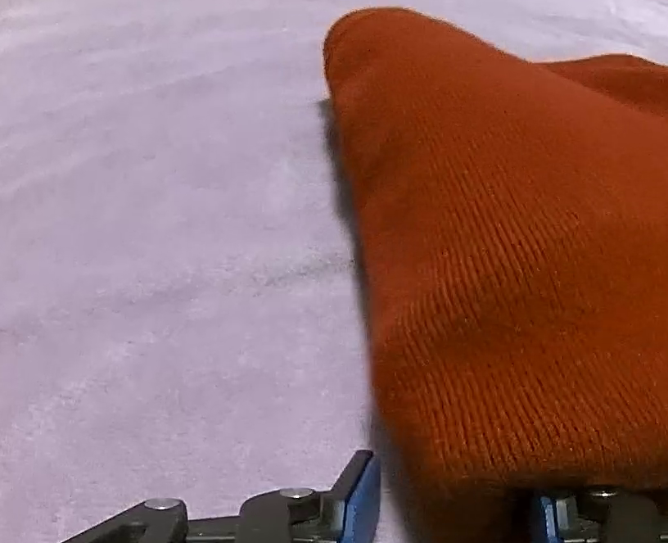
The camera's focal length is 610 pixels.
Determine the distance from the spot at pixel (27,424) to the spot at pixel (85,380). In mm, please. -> 24 millimetres
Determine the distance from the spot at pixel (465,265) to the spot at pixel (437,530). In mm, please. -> 60 millimetres
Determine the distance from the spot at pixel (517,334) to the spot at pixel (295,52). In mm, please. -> 291 millimetres
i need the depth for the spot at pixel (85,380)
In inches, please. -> 7.2 inches
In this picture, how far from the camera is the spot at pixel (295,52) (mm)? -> 365 millimetres
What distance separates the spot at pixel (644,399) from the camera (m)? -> 0.110 metres
